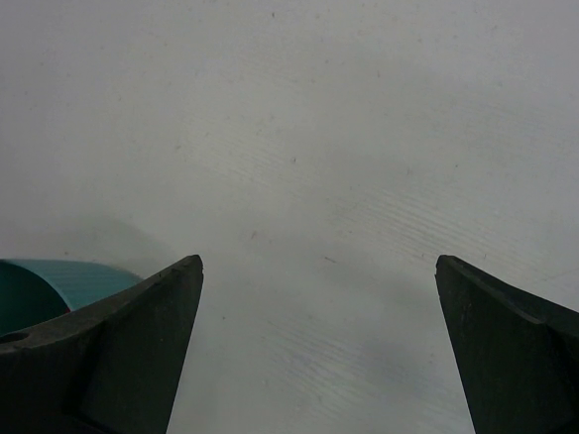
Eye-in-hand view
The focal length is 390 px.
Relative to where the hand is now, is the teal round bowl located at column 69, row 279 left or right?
left
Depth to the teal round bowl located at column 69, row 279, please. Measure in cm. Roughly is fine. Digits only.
24
